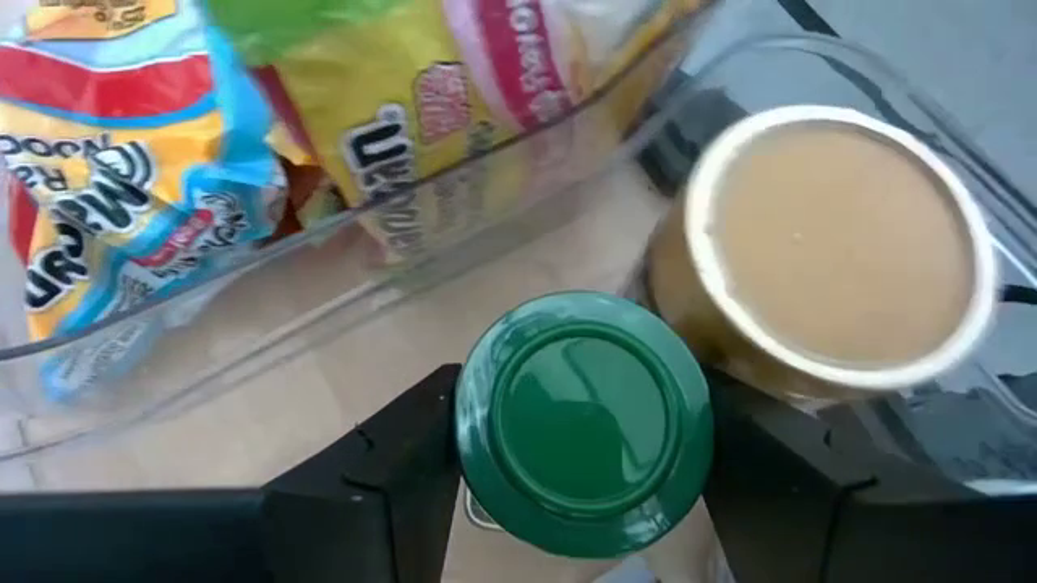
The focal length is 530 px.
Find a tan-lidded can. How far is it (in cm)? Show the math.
Pixel: (835, 243)
Opposite edges: (689, 179), (977, 347)
Apparent size = √((977 − 689)² + (347 − 179)²) = 333 px
True size ≈ 5.8 cm
Distance from the camera = focal length × true size / apparent size = 530 × 5.8 / 333 = 9.2 cm
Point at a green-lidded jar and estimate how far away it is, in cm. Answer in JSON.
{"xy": [585, 425], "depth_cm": 8.5}
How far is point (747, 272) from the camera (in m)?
0.096
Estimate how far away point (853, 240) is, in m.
0.098
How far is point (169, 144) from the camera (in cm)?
14.6
